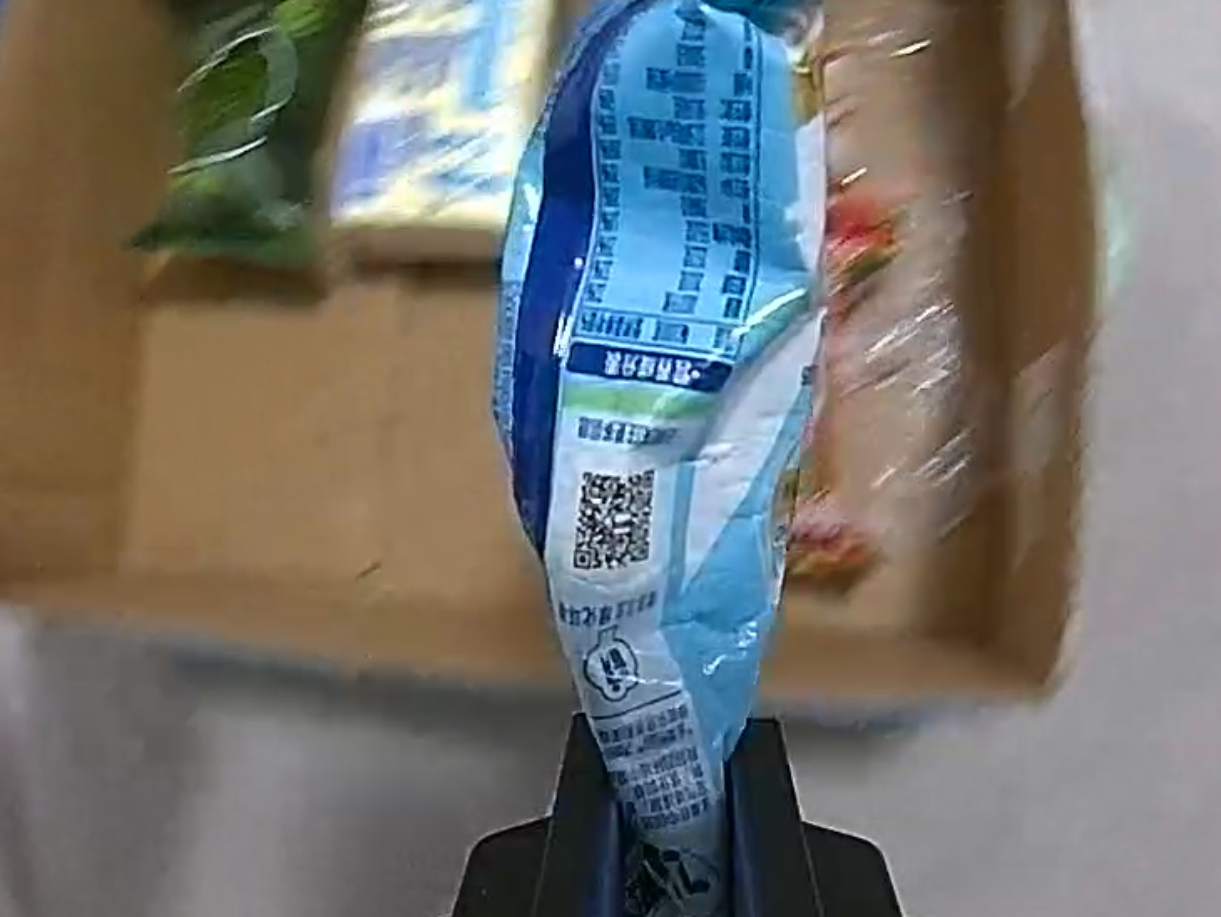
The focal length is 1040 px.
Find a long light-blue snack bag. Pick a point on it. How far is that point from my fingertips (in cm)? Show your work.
Where the fingertips would meet: at (688, 758), depth ~ 12.9 cm
Long light-blue snack bag: at (656, 347), depth ~ 9.3 cm
Forward = object depth - fingertip depth = 9.3 - 12.9 = -3.6 cm
Right of the fingertips ~ -0.3 cm
Down from the fingertips ~ -4.8 cm
Straight-line distance = sqrt(forward**2 + right**2 + down**2) = sqrt((-3.6)**2 + (-0.3)**2 + (-4.8)**2) = 6.0 cm
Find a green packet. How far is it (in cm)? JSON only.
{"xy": [265, 44], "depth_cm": 32.0}
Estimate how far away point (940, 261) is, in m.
0.310
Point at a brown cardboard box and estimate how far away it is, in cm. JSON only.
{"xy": [154, 444], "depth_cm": 35.5}
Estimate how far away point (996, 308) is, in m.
0.302
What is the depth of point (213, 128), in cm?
31.5
